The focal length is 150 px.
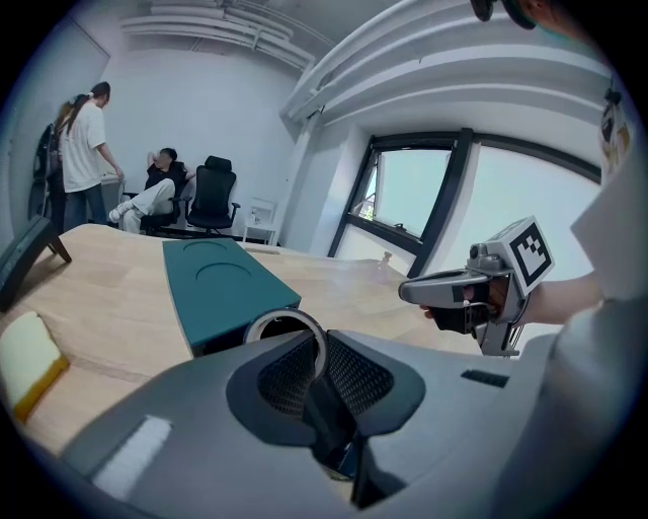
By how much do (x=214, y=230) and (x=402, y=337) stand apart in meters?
2.505

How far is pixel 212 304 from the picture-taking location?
0.486 feet

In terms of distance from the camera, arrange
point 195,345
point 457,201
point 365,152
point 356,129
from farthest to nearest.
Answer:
point 365,152 > point 356,129 > point 457,201 > point 195,345

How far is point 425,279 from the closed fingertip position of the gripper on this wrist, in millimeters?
144

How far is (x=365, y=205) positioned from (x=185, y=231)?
2.489 meters

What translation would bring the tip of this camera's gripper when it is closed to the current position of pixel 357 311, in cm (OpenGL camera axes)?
(7.6, -7.8, -24.0)

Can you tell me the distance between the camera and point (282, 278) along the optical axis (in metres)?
0.387

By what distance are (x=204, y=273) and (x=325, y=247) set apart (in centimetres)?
153.2

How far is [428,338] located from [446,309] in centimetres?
23.5

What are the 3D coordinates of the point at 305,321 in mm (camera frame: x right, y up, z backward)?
(-12, -45, -101)

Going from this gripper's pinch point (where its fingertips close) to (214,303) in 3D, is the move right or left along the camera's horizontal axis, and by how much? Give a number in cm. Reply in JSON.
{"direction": "left", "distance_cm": 13.4}

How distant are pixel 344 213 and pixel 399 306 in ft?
4.342

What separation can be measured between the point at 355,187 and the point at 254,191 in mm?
1493

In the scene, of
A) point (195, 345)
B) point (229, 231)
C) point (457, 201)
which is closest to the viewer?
point (195, 345)

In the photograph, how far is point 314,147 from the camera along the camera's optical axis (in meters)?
1.809

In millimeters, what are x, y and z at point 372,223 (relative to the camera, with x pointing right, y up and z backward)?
(440, 302, -1319)

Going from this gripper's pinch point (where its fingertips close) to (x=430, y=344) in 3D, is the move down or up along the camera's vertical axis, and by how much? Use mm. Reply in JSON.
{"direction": "down", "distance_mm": 155}

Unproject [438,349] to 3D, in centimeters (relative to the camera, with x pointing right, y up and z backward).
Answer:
(27.4, -21.9, -27.8)

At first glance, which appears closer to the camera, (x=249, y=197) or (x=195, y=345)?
(x=195, y=345)

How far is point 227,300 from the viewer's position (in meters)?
0.164

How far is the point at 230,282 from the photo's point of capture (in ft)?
0.642

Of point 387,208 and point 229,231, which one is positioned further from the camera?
point 229,231

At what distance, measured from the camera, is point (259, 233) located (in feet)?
7.876

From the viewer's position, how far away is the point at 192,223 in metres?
1.327

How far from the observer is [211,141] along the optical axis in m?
1.440

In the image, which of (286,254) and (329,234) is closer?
(286,254)

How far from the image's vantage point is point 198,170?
143.4cm
